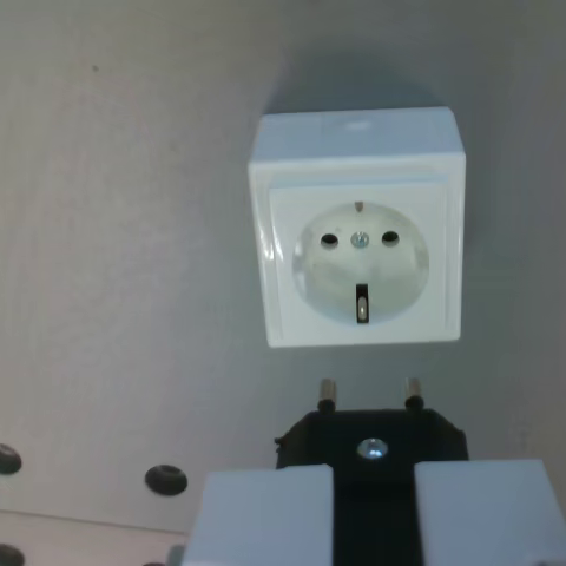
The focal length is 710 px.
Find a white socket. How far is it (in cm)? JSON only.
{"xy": [357, 191], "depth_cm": 19.9}
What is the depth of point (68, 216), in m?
0.256
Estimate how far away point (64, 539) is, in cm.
33.1
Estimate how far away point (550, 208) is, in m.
0.255
